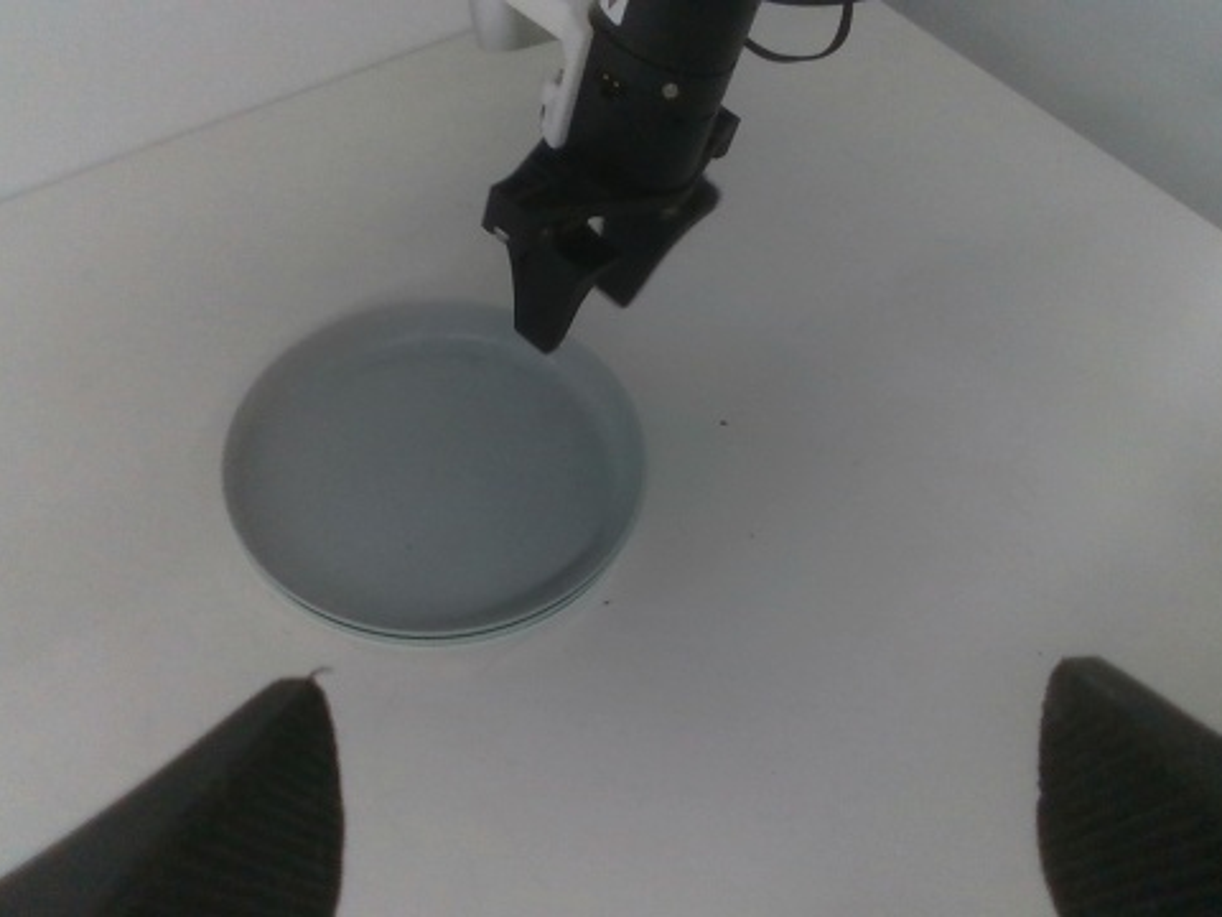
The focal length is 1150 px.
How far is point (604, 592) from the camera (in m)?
0.516
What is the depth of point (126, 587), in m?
0.493
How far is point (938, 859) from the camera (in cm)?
45.7
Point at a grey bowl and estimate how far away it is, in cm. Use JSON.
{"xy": [428, 472], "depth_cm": 53.9}
